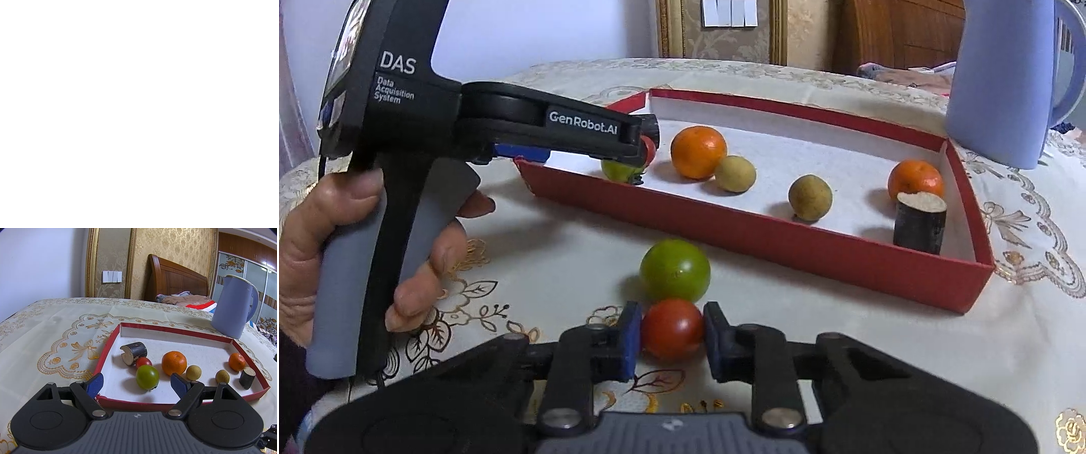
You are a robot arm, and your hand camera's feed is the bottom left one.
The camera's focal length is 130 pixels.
Question: Any idea how wide the green tomato at (147, 379) is? Report lengths in m. Just the number.
Answer: 0.033

Question: Tell which is farther away: the green tomato at (147, 379) or the red tray at (161, 406).
Answer: green tomato

Question: From where the camera stands, is the red tomato at (144, 362) or the embroidered cloth at (52, 341) closer?
Answer: red tomato

